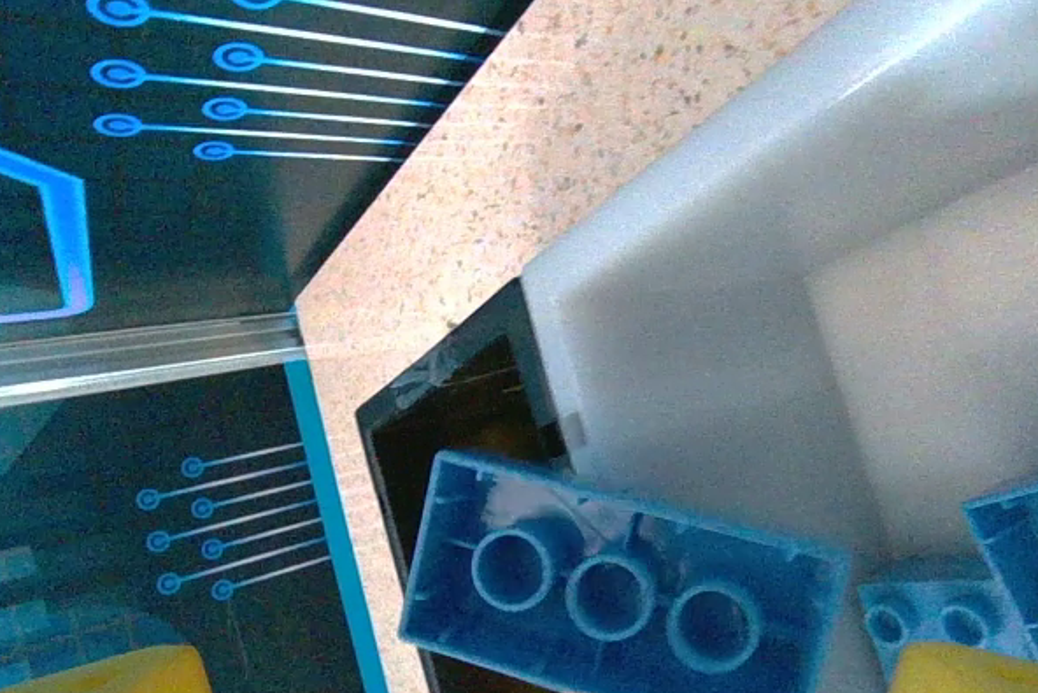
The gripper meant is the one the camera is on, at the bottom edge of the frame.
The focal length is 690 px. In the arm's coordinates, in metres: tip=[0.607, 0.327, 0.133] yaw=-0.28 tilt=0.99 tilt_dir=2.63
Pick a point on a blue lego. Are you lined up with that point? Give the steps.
Blue lego: at (553, 583)
Spot straight below the gripper: (663, 629)
Error right in the picture ≈ -0.014 m
Error up in the picture ≈ 0.005 m
Picture right, in the arm's axes = (cos(yaw), sin(yaw)) = (cos(-0.28), sin(-0.28)) = (0.961, -0.276)
Picture up, in the arm's axes = (-sin(yaw), cos(yaw)) = (0.276, 0.961)
Move = error right * picture right + error up * picture up = -0.014 * (0.961, -0.276) + 0.005 * (0.276, 0.961) = (-0.012, 0.009) m
New position = tip + move = (0.607, 0.327) + (-0.012, 0.009) = (0.595, 0.336) m
Distance to move = sqrt((-0.012)^2 + 0.009^2) = 0.015 m
Lined up (within 0.02 m)? 0.015 < 0.02, so yes
